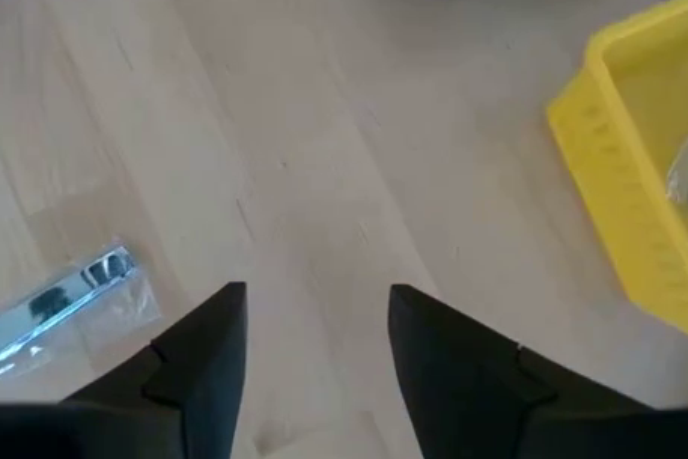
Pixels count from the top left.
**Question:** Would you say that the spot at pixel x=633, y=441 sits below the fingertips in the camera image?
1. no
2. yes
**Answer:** 2.

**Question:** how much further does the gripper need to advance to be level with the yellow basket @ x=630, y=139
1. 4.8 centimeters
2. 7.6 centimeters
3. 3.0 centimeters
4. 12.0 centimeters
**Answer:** 1.

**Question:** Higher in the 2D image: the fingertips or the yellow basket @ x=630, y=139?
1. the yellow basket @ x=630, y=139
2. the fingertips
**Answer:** 1.

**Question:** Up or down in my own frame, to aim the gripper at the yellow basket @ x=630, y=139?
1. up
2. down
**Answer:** 1.

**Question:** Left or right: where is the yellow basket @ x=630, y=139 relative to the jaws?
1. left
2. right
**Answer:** 2.

